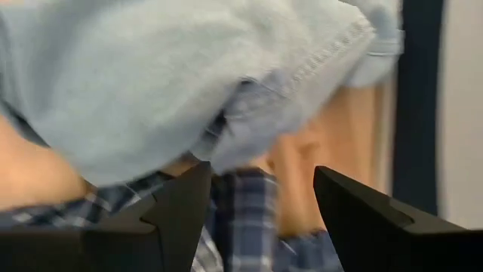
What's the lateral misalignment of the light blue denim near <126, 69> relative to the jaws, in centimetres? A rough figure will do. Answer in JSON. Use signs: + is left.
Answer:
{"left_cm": 7}
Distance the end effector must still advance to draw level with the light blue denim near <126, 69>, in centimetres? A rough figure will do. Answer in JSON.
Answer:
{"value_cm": 4}
